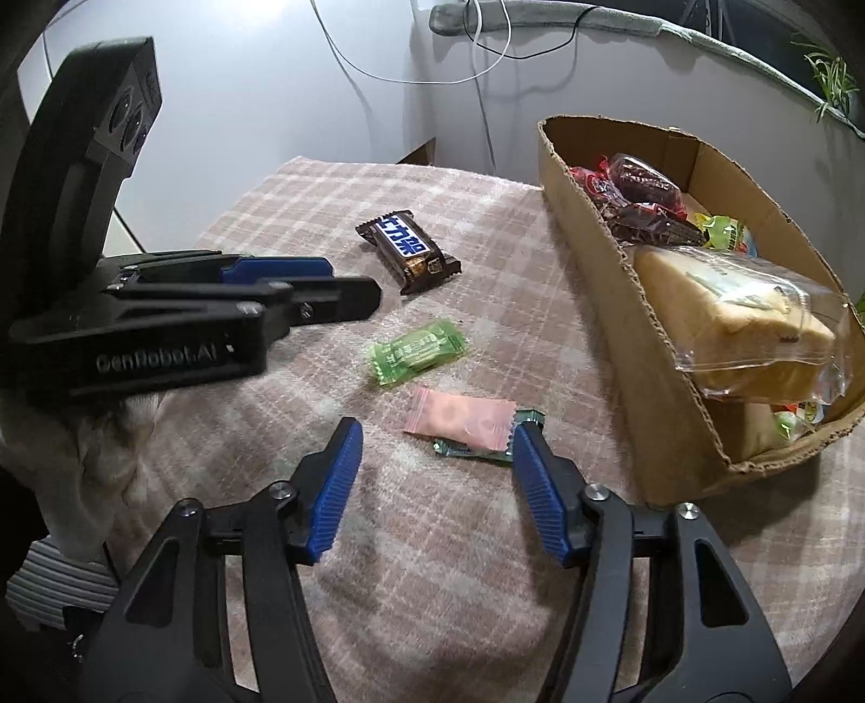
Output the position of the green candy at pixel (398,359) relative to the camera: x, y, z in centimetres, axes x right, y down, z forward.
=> (-1.8, 0.9, 16.4)
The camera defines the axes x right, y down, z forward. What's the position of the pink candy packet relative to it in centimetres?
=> (1.9, 3.3, 13.0)
